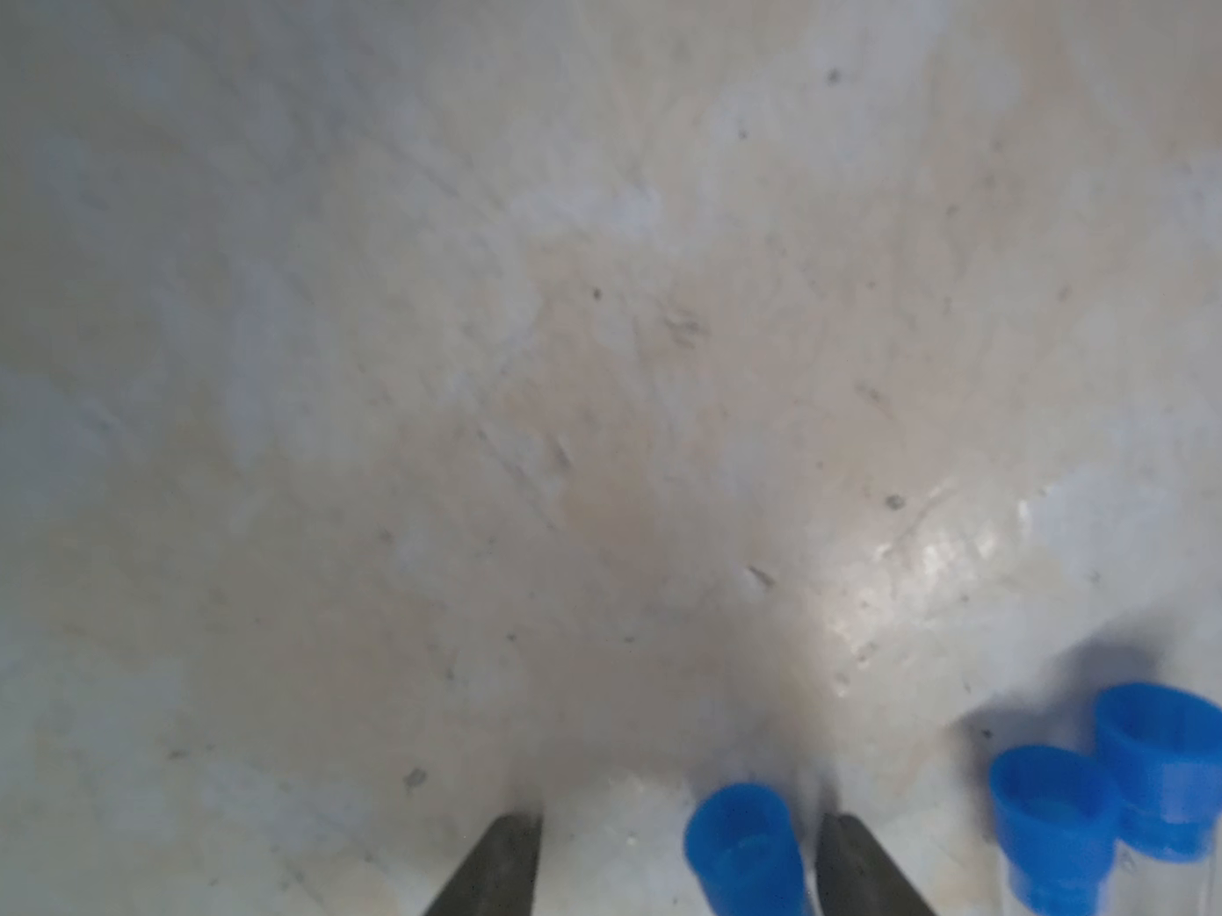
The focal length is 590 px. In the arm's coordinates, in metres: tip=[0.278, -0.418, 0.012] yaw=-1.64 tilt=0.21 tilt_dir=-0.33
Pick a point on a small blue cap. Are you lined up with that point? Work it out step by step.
Small blue cap: at (741, 844)
Where the gripper would land: (660, 834)
Error right in the picture ≈ 0.010 m
Error up in the picture ≈ 0.011 m
Picture right, in the arm's axes = (cos(yaw), sin(yaw)) = (cos(-1.64), sin(-1.64)) = (-0.069, -0.998)
Picture up, in the arm's axes = (-sin(yaw), cos(yaw)) = (0.998, -0.069)
Move = error right × picture right + error up × picture up = 0.010 × (-0.069, -0.998) + 0.011 × (0.998, -0.069) = (0.010, -0.011) m
Goal = tip + move = (0.278, -0.418) + (0.010, -0.011) = (0.288, -0.429) m
Length of the move = √(0.010² + (-0.011)²) = 0.015 m
Lined up (within 0.02 m)? 0.015 < 0.02, so yes
